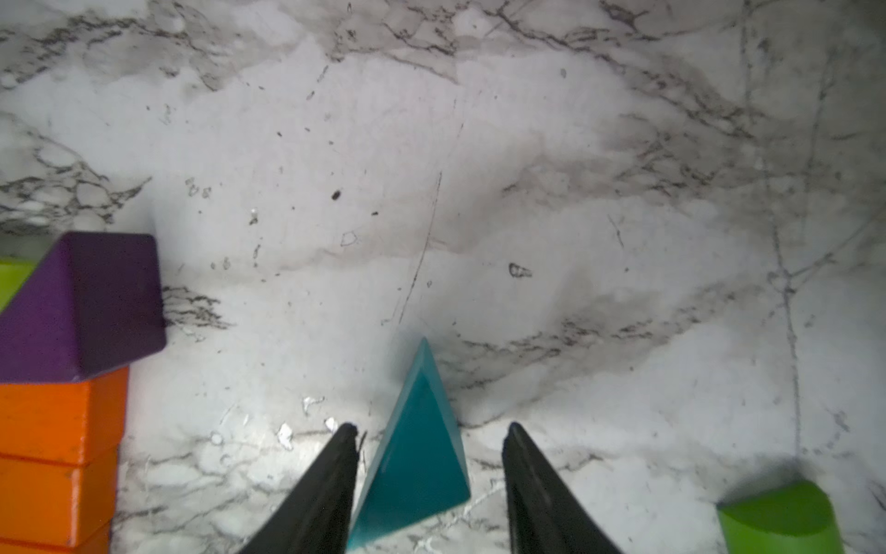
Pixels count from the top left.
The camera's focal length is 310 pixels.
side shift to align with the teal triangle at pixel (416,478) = 0.2 in left
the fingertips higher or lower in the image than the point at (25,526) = higher
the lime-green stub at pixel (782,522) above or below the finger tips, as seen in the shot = below
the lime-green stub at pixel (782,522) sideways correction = 4.7 in right
